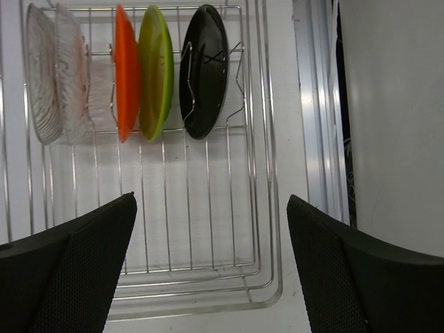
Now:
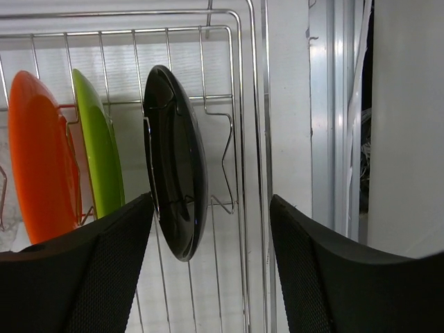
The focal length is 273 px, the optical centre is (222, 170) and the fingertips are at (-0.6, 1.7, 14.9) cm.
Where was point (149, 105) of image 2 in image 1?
[190, 32]
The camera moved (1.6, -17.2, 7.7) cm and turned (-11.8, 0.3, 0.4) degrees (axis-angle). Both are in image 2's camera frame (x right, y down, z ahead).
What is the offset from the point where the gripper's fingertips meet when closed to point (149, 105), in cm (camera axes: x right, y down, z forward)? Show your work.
Same point in image 1: (190, 32)
Lens distortion: small
Without the rotation = (190, 32) rotated by (11.8, -0.3, -0.4) degrees = (183, -48)
Disparity in y = -48 − 105 = -153 px
Pixels from centre = -48 − 170 = -218 px
Depth = (focal length × move down − pixels from centre × move ahead) ÷ disparity = (273 × (-17.2) − (-218) × 7.7) ÷ (-153) = (-4695.6 − (-1678.6)) ÷ (-153) = -3017 ÷ (-153) = 19.7 cm
Right of the camera = (x − centre x) × depth ÷ focal length = (149 − 222) × 19.7 ÷ 273 = -5.3 cm
Down from the camera = (y − centre y) × depth ÷ focal length = (105 − 170) × 19.7 ÷ 273 = -4.7 cm
Offset = (right, down, depth) − fingertips = (-5.3, -4.7, 19.7) − (-0.6, 1.7, 14.9) = (-4.7, -6.4, 4.8) cm
If I closed now, would that point be between the fingertips? no
